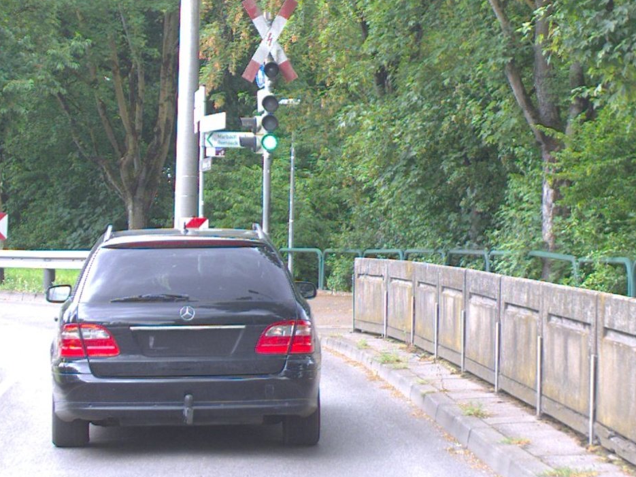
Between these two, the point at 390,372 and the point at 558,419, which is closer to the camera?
the point at 558,419

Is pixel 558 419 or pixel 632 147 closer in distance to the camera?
pixel 558 419

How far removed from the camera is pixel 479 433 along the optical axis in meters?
15.7

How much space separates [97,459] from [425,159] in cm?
2335

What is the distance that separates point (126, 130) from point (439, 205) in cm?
2397

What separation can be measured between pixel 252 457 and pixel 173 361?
103cm

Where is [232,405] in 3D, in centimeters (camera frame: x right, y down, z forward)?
(-52, 101, 1415)

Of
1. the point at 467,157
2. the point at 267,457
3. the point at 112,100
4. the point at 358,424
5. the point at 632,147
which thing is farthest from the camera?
the point at 112,100

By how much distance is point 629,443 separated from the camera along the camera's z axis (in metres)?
13.1

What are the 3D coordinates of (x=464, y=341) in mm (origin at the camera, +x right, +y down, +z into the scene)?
(1347, 946, 21463)

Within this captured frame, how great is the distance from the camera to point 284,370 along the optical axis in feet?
46.8

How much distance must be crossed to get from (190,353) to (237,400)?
16.0 inches

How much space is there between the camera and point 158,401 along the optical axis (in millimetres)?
14157

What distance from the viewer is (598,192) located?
2787 centimetres

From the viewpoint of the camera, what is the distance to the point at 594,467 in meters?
12.9

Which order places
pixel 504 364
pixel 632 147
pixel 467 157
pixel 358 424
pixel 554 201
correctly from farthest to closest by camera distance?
1. pixel 467 157
2. pixel 554 201
3. pixel 632 147
4. pixel 504 364
5. pixel 358 424

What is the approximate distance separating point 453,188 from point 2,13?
537 inches

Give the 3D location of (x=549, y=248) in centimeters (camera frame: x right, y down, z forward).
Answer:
(316, 13, 3190)

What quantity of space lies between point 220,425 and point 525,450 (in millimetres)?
1878

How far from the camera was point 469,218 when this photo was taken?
129 ft

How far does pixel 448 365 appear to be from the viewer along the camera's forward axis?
21654mm

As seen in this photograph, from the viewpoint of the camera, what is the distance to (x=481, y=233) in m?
38.3
